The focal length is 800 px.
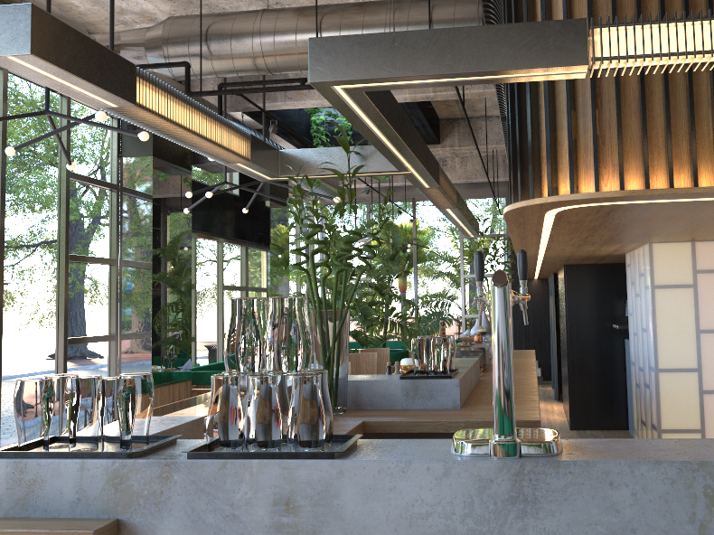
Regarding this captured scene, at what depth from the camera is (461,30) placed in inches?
98.3

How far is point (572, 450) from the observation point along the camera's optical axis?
6.79 feet

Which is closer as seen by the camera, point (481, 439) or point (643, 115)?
point (481, 439)

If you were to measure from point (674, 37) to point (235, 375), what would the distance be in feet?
5.38

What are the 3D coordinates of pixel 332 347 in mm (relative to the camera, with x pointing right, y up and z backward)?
(-119, -393, -4002)

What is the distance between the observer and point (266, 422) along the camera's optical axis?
2.15m

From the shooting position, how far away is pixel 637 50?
7.86 feet

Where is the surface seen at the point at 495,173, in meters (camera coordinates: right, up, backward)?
(2.71, 1.85, -15.46)

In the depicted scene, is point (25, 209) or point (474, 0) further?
point (25, 209)

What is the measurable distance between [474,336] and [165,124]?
4.78 m

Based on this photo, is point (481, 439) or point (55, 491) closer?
point (481, 439)

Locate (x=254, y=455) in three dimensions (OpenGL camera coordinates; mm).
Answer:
(-262, -484, -2125)

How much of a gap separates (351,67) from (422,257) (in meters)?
14.1

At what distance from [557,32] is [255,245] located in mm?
10690

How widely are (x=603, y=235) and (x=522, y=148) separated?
6.26ft

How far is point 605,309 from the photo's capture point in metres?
9.68

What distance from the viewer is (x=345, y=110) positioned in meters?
2.97

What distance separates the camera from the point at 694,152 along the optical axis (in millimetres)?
3321

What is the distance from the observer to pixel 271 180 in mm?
4608

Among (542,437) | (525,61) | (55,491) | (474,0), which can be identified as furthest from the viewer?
(474,0)

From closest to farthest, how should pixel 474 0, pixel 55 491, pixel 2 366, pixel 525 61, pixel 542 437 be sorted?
1. pixel 542 437
2. pixel 55 491
3. pixel 525 61
4. pixel 474 0
5. pixel 2 366

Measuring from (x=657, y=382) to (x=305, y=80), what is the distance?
4021 mm

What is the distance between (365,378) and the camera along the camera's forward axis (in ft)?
14.2
